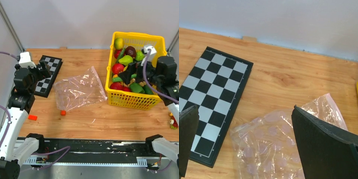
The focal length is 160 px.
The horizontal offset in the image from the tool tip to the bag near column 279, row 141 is 89 millimetres to the right.
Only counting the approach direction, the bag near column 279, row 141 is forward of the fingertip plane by 85 millimetres.
